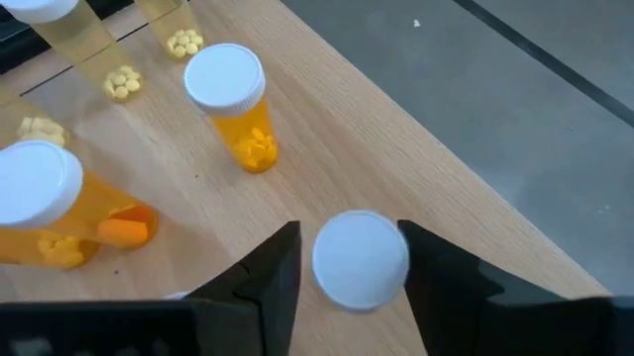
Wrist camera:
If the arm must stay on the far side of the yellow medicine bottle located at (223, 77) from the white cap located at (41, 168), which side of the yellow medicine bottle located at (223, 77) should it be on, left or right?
right
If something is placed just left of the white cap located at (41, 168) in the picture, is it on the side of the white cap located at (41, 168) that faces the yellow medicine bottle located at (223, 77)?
no
